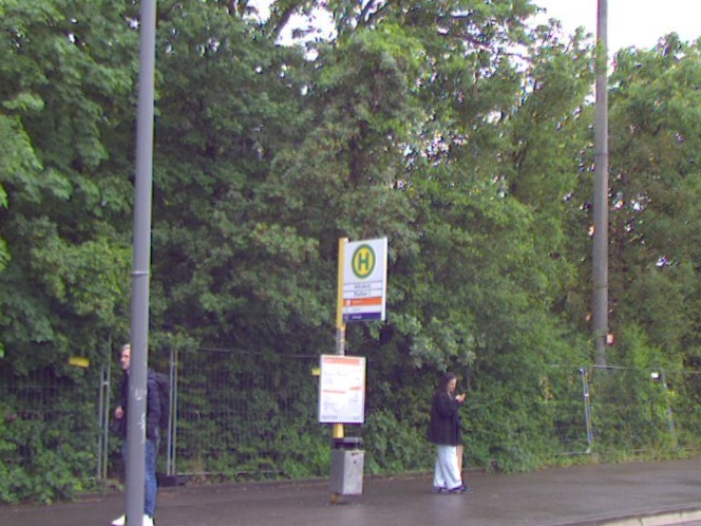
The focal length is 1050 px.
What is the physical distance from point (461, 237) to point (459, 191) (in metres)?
1.34

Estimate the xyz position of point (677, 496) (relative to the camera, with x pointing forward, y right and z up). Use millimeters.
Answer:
(14893, 4615, -3190)

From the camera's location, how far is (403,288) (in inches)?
686

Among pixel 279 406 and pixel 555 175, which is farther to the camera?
pixel 555 175

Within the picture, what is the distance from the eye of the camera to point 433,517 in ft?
38.9

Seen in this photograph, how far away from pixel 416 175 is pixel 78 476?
26.2ft

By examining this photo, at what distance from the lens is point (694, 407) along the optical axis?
26604 mm

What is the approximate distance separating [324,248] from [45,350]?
5.16 meters

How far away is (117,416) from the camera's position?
10978mm

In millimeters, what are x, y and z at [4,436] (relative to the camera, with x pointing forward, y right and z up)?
(12939, -4403, -2113)

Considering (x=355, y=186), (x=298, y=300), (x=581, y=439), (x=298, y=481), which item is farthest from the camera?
(x=581, y=439)

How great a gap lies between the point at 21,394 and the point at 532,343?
996 cm

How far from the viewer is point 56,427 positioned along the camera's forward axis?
1345 cm

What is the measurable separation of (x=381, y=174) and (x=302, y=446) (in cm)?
431

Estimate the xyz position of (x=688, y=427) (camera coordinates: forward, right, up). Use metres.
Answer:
(24.71, 7.86, -3.70)

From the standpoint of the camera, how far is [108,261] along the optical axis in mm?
13172

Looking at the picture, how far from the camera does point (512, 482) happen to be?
16.4 meters

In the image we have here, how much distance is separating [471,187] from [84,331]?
26.3 feet

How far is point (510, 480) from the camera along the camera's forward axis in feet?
55.4

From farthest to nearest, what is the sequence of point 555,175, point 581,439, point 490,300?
point 555,175
point 581,439
point 490,300

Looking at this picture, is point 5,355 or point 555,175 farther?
point 555,175

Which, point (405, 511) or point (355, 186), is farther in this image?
point (355, 186)

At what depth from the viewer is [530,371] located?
821 inches
